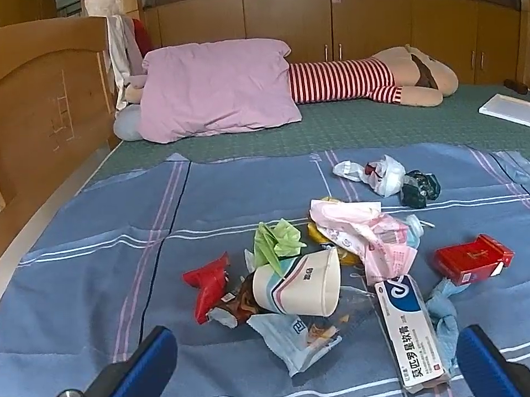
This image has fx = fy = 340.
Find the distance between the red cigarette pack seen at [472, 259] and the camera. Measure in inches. 16 in
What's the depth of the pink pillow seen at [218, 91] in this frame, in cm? 93 cm
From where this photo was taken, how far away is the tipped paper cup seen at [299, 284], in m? 0.34 m
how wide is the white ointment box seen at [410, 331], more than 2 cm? yes
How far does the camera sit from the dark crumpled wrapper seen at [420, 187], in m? 0.54 m
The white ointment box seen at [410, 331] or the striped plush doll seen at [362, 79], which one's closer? the white ointment box
